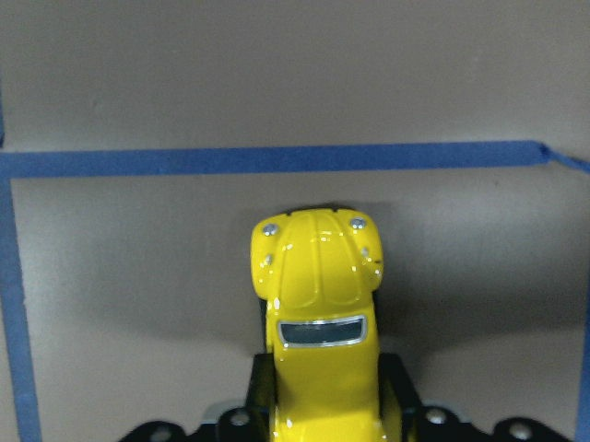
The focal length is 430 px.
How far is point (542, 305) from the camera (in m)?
0.178
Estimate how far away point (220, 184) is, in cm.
17.0
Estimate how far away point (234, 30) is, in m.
0.162
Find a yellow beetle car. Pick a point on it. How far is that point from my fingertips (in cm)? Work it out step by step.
Where the fingertips would meet: pixel (330, 375), depth: about 16.0 cm
Yellow beetle car: pixel (316, 262), depth: about 15.1 cm
Forward = object depth - fingertip depth = 15.1 - 16.0 = -0.9 cm
Right of the fingertips: about -0.6 cm
Down from the fingertips: about -4.3 cm
Total distance = sqrt(forward^2 + right^2 + down^2) = sqrt((-0.9)^2 + (-0.6)^2 + (-4.3)^2) = 4.4 cm
